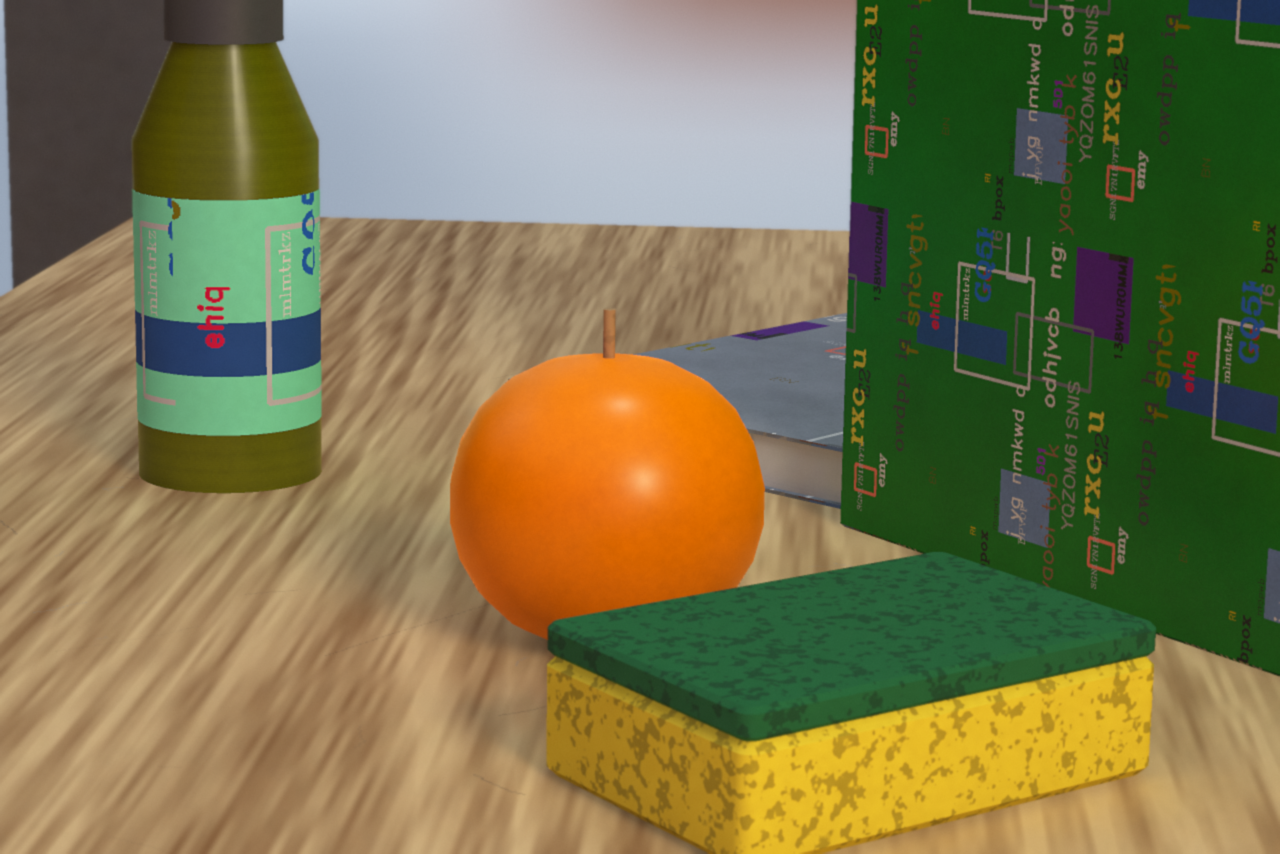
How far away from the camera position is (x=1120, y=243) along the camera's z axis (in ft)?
2.027

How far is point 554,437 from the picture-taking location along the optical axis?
1.896 feet

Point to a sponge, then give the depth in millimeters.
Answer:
(847, 703), 486 millimeters

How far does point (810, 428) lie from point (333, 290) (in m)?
0.322

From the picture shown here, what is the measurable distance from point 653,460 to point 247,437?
0.185 metres

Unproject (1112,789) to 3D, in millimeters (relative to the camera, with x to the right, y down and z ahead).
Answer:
(86, 66, 526)

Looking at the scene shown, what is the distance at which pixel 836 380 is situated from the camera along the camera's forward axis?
0.806m

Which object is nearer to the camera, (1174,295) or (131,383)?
(1174,295)

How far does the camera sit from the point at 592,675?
514mm

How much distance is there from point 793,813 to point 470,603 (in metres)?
0.169

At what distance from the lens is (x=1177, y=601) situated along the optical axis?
61.6 centimetres

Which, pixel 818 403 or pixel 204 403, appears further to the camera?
pixel 818 403

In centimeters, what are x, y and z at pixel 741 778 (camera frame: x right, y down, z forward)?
(1.7, 5.8, 47.8)

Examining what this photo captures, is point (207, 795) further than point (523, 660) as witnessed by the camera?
No

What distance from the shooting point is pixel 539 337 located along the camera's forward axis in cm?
94.5

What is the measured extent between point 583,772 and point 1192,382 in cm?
16.9

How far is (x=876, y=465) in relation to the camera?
695mm

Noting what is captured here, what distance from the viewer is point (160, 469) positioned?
73.7 cm
